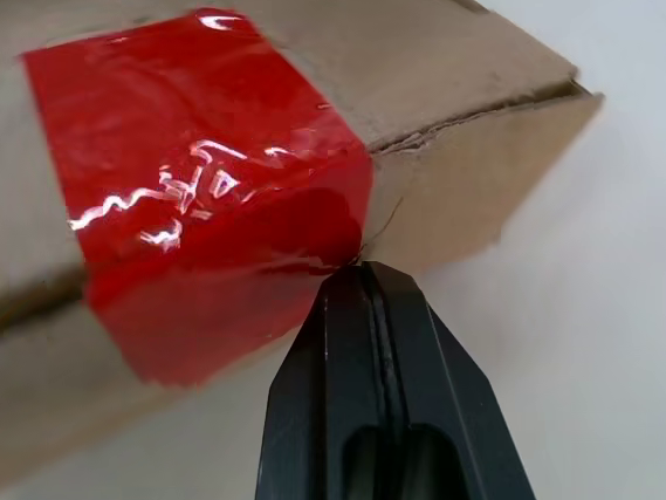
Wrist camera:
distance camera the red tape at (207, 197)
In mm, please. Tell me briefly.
68 mm from the camera.
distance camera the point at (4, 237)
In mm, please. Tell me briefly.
66 mm from the camera.
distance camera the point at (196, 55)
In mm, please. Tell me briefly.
89 mm from the camera.
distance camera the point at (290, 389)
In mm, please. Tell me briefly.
62 mm from the camera.
